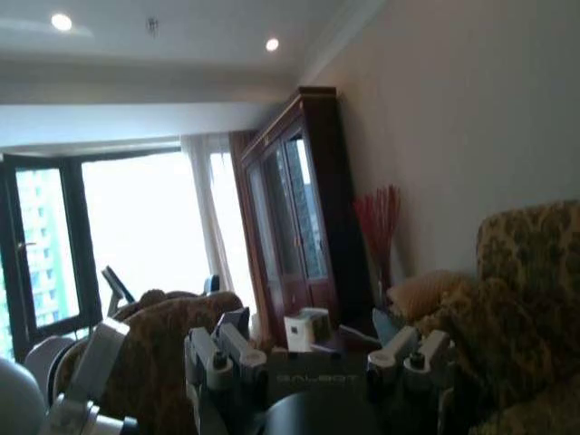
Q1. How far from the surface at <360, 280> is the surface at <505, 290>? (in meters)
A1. About 1.38 metres, straight-line.

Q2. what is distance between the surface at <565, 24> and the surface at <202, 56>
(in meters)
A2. ~2.53 metres

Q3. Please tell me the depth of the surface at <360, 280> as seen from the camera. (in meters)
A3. 2.69 metres or so.

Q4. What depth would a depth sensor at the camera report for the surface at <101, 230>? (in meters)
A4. 3.23 metres or so.

